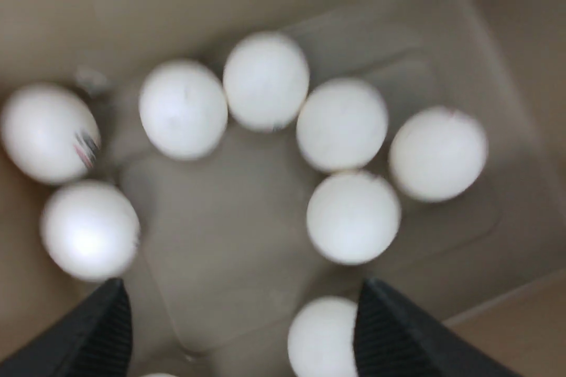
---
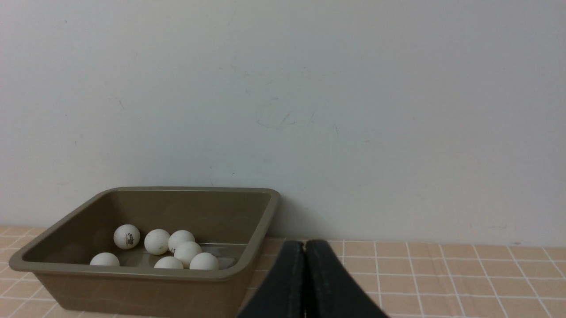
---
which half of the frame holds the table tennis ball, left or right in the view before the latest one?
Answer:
right
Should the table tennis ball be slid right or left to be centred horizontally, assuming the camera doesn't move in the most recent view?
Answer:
right
